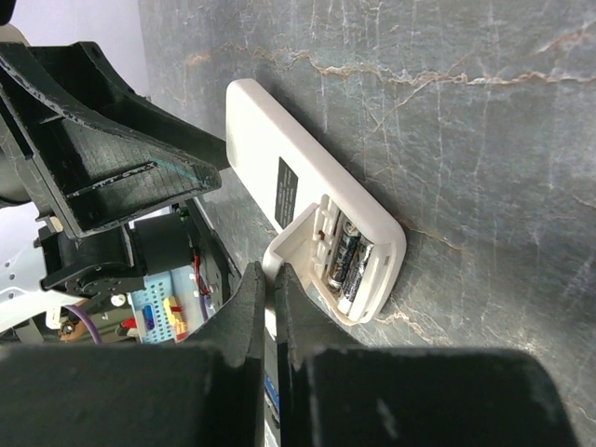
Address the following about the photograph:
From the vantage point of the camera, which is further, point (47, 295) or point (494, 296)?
point (47, 295)

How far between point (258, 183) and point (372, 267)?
0.281 feet

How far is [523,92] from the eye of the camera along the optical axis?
9.5cm

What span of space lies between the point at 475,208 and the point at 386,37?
2.38 inches

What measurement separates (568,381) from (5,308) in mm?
442

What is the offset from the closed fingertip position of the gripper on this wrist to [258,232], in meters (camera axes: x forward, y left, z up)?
(0.133, 0.019, 0.011)

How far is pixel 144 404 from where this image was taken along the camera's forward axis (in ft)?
0.100

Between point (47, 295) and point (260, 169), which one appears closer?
point (260, 169)

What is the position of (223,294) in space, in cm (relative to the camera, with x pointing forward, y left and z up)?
(38.8, 7.2, -6.9)

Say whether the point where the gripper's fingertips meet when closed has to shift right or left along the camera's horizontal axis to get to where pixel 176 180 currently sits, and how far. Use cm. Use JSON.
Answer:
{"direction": "left", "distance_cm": 5.6}

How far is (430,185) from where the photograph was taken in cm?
12.7

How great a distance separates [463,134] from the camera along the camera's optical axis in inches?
4.41

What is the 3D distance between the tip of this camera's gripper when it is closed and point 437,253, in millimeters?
57

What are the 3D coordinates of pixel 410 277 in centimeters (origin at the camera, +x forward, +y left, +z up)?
(14.6, -4.0, -2.0)

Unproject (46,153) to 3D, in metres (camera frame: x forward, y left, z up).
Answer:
(0.193, 0.126, 0.035)

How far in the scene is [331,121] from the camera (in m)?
0.167

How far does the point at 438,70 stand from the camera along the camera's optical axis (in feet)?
0.376

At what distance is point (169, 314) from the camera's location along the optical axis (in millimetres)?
772

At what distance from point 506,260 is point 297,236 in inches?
2.63

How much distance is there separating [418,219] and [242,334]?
0.257 feet

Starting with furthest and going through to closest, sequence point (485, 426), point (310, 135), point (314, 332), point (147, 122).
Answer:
point (147, 122) → point (310, 135) → point (314, 332) → point (485, 426)

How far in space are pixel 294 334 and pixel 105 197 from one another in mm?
172

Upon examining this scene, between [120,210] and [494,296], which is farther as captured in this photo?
[120,210]

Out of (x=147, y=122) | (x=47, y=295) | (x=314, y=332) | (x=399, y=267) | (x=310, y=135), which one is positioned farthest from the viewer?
(x=47, y=295)

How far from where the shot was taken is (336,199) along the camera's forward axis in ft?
0.487

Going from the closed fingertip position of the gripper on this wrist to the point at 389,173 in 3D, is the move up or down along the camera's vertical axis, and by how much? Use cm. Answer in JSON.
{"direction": "up", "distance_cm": 3.5}

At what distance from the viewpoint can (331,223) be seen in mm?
155
